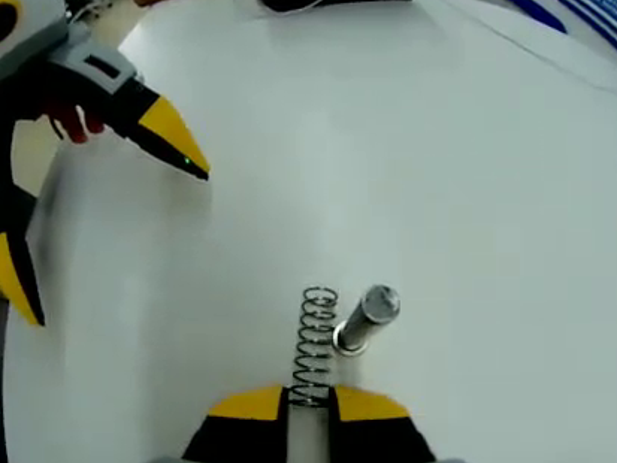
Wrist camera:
Measure the spring at x=312, y=336 to the pin at x=363, y=315, straight line. 5.6 cm
Measure the spot at pixel x=180, y=244 to the spot at pixel x=315, y=81, straight line. 16.3 cm
Measure the spot at pixel x=504, y=133 to the spot at pixel x=85, y=200, straight line. 31.6 cm
Measure the spot at pixel x=151, y=218 to the spot at pixel x=162, y=412, straight line. 10.5 cm
Let me know the depth of the spot at pixel x=317, y=163. 18.6 cm
I'm trying to figure out if the spot at pixel x=315, y=81 or the pin at x=363, y=315 is closer to the camera. Which? The pin at x=363, y=315
Find the depth of the spot at pixel x=151, y=218. 16.4 cm
